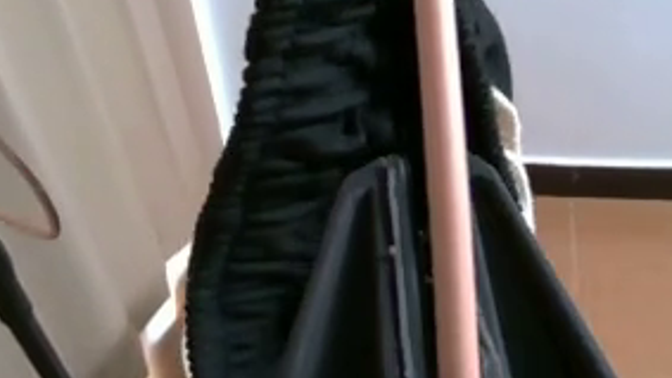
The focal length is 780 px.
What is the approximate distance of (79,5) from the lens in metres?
1.219

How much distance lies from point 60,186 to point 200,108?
58.6 centimetres

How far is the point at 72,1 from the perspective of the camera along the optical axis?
1194mm

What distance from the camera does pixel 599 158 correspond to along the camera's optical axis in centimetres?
168.3

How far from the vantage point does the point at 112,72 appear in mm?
1339

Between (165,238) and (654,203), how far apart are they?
106.0 centimetres

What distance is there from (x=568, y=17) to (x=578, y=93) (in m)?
0.173

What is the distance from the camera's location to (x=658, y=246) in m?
1.589

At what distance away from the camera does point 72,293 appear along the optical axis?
1245 mm

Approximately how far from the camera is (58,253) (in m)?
1.194

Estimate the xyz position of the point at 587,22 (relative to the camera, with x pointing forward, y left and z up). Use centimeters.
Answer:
(149.2, -48.9, 32.2)

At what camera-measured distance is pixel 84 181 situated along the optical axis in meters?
1.266

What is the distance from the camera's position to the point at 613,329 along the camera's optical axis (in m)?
1.445

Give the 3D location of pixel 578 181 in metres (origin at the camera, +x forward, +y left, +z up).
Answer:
(1.706, -0.540, 0.016)

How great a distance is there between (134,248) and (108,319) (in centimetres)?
15.6

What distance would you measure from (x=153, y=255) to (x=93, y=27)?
19.22 inches

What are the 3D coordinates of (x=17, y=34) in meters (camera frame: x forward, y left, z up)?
(1.059, 0.426, 0.207)

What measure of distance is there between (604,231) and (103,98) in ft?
3.441
